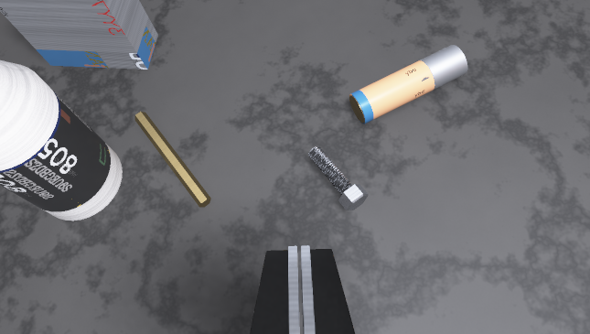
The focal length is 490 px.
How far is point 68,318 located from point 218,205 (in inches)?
3.69

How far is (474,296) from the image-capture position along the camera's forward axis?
0.759ft

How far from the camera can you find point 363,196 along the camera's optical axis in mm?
247

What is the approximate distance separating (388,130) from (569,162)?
9.4 cm

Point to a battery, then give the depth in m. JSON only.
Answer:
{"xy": [408, 83], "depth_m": 0.263}

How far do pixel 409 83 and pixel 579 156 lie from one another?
9.5 cm

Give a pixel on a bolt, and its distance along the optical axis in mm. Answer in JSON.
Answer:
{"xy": [338, 180], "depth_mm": 253}

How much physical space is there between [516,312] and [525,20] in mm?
172

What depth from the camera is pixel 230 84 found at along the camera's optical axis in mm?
297

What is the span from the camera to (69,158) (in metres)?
0.231

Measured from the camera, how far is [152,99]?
299mm

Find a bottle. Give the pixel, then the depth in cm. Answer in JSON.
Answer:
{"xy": [10, 126], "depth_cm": 19.8}

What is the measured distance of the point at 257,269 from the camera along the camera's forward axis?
0.248 metres

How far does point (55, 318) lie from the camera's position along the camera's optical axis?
0.249 meters

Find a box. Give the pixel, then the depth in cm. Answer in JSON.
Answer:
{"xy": [64, 1], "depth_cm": 25.8}

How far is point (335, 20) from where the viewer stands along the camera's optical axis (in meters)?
0.309

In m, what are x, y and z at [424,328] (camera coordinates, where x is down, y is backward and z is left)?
(0.075, -0.228, -0.060)

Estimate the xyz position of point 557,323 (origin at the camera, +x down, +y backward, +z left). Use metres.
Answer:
(0.071, -0.223, -0.119)
